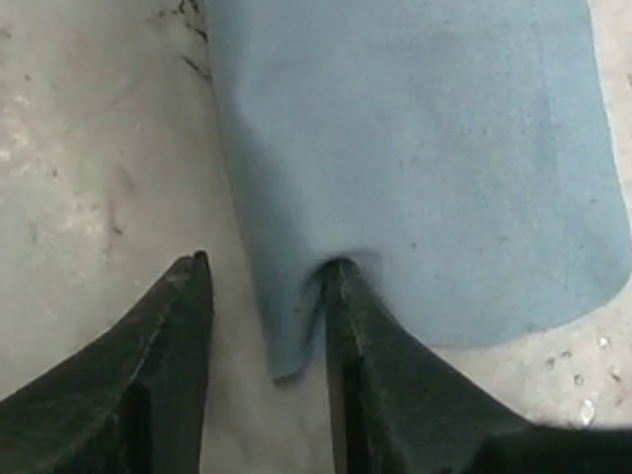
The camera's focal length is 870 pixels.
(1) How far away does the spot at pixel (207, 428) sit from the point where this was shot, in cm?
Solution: Approximately 15.5 cm
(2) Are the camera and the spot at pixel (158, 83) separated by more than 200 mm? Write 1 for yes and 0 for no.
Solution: 0
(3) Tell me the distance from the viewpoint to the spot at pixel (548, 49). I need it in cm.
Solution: Approximately 15.1 cm
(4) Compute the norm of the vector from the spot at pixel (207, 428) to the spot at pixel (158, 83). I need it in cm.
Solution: Approximately 6.2 cm
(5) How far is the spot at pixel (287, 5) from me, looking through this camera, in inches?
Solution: Approximately 5.7 in
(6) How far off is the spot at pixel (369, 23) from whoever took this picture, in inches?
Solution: Approximately 5.8 in
